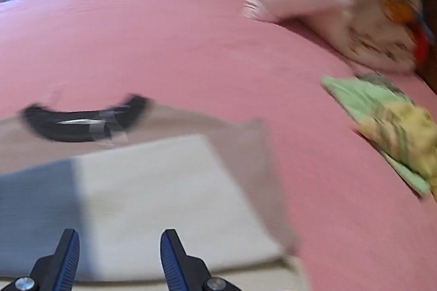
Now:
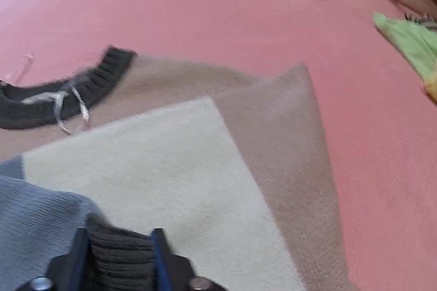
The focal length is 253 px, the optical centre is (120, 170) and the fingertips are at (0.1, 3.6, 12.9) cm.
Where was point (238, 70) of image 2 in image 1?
[222, 119]
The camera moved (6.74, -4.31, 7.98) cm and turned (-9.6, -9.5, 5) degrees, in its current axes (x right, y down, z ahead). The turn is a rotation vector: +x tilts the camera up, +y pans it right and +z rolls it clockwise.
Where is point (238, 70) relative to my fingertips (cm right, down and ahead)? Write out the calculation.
In image 1: (222, 119)
Lens distortion: too large to triangulate
Estimated depth ≈ 17.3 cm
Right of the camera ≈ 9.4 cm
Down from the camera ≈ -7.9 cm
From the fingertips = (right, down, depth) - fingertips = (9.4, -7.9, 17.3) - (0.1, 3.6, 12.9) = (9.3, -11.5, 4.4) cm
Is that point where the fingertips would close? no
